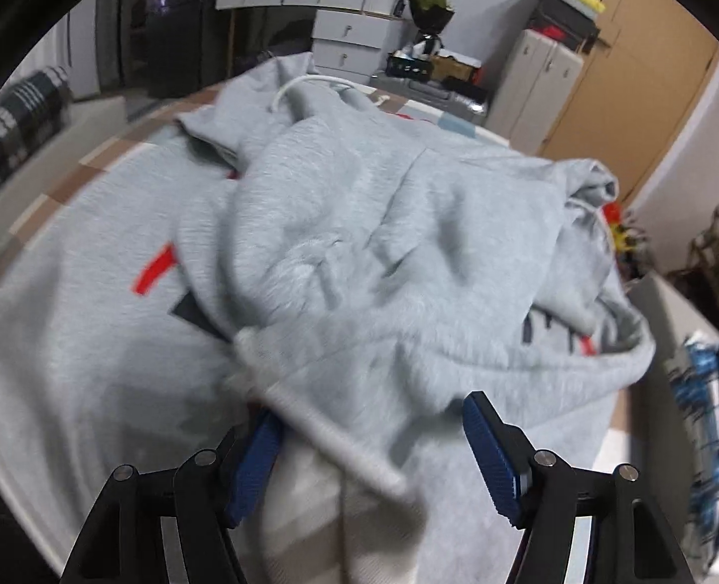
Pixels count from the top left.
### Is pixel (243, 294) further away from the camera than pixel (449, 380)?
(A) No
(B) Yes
B

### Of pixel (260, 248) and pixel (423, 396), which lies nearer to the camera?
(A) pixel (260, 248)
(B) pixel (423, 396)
B

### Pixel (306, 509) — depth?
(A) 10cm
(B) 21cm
A

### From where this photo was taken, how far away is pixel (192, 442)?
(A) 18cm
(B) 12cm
B

